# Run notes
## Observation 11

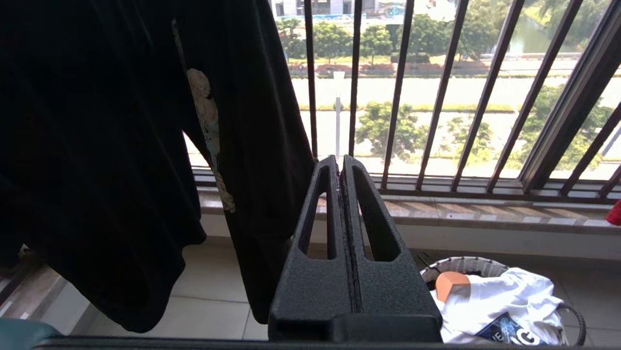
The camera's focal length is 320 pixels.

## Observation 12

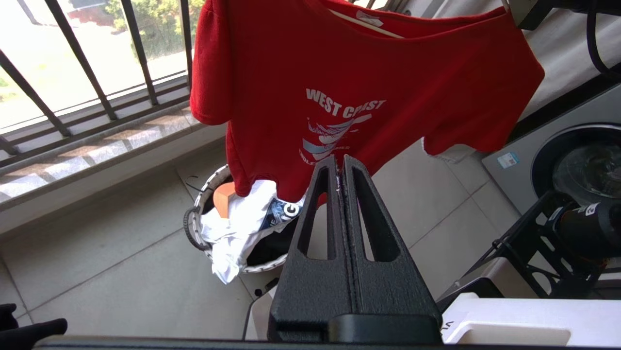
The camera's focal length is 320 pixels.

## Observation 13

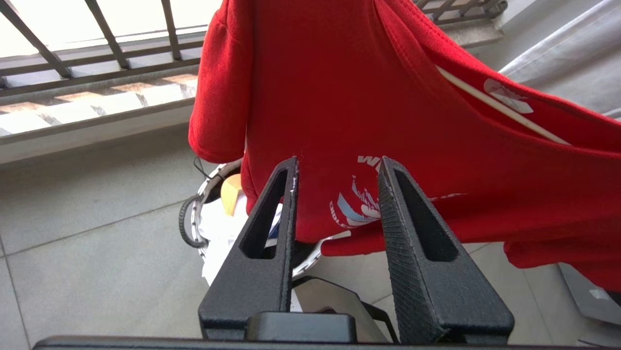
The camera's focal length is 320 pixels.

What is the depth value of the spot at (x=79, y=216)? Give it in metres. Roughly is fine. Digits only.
1.0
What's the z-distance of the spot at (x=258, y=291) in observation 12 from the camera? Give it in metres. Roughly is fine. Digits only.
1.3
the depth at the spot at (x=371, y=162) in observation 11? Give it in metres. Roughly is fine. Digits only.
1.3
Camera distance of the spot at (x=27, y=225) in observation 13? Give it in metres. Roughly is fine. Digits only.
1.0
